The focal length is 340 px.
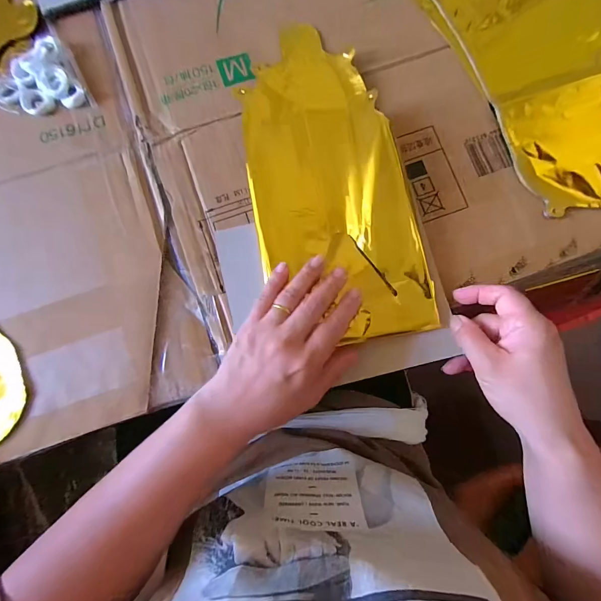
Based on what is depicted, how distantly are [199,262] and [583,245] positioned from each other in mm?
359

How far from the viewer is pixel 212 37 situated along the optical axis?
36.6cm

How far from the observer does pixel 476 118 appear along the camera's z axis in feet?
1.08

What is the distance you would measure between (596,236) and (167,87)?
1.452 feet

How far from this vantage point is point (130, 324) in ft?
1.02

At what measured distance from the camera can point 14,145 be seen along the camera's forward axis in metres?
0.35

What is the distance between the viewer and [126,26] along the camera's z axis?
374mm

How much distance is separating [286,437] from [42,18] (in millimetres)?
524

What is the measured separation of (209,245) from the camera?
1.059ft

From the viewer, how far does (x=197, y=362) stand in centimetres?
30.7

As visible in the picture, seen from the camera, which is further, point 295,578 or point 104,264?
point 104,264

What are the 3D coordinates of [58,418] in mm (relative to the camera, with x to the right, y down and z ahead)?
(-209, 103, 301)

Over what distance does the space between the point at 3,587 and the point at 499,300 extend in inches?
15.23

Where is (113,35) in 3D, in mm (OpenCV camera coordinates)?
(-196, -279, 373)

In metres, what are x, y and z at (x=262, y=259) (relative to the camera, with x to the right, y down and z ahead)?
(-0.033, -0.036, 0.307)

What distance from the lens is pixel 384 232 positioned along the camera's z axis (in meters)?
0.30

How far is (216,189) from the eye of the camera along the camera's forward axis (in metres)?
0.33

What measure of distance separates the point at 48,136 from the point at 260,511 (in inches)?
16.11

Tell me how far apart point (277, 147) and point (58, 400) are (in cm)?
29.9

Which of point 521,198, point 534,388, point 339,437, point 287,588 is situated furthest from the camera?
point 339,437

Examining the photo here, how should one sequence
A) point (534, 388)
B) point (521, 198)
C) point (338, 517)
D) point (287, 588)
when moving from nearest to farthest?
point (287, 588), point (534, 388), point (338, 517), point (521, 198)

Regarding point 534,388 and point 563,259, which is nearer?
point 534,388
